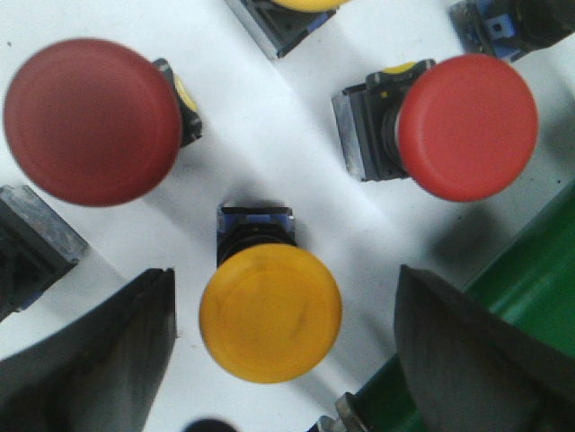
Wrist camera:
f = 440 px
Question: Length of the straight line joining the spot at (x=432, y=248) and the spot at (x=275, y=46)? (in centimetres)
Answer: approx. 11.5 centimetres

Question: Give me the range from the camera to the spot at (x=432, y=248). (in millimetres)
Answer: approx. 203 millimetres

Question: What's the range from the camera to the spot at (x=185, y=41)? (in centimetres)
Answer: approx. 17.1 centimetres

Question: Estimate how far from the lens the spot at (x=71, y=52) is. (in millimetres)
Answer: approx. 97 millimetres

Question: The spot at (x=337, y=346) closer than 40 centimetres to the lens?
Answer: yes

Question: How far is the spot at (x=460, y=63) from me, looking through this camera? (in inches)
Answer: approx. 4.5 inches

